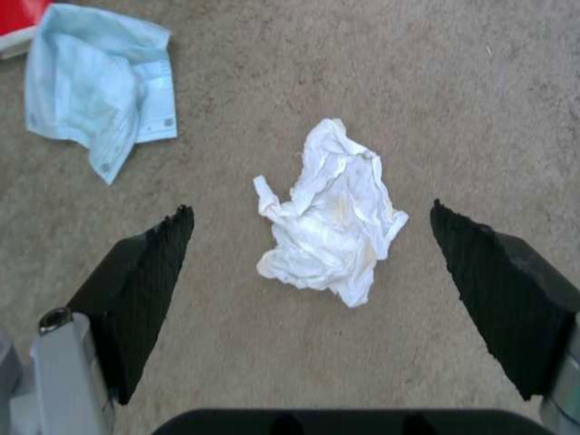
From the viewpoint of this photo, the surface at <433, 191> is 24.3 centimetres away.
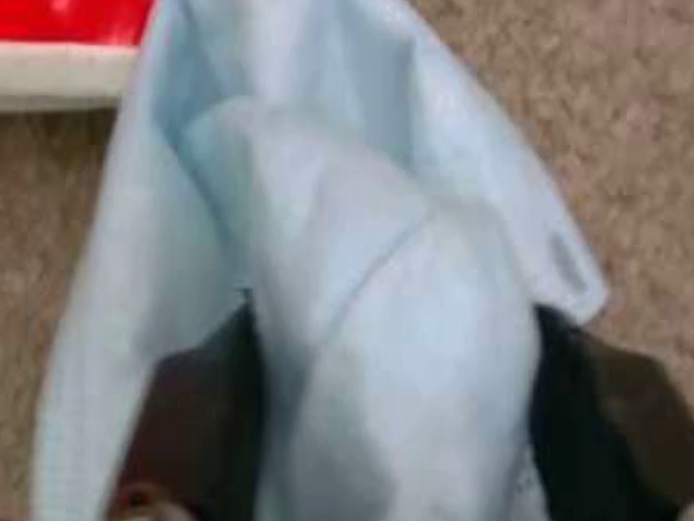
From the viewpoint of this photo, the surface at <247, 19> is 12.4 centimetres away.
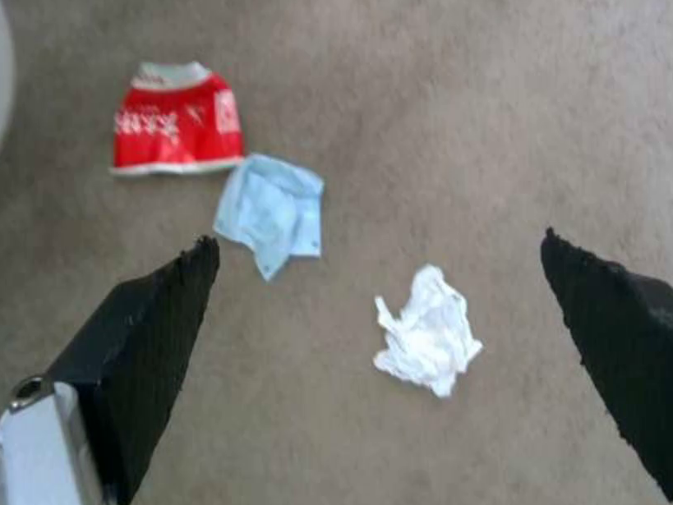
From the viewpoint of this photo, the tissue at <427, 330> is 44.3 centimetres away.
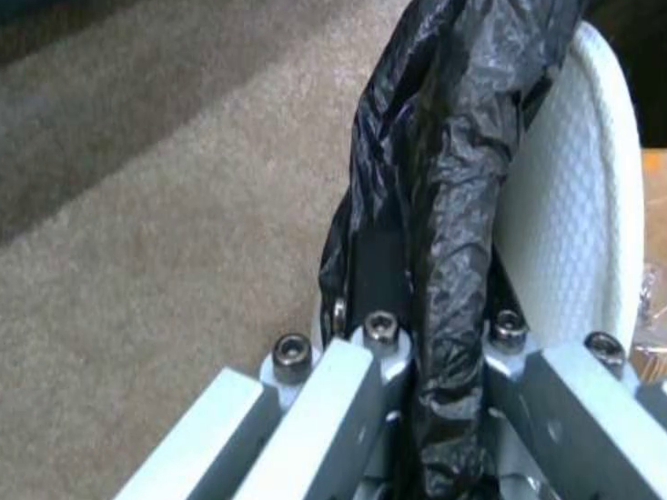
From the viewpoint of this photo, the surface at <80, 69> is 45.8 centimetres away.
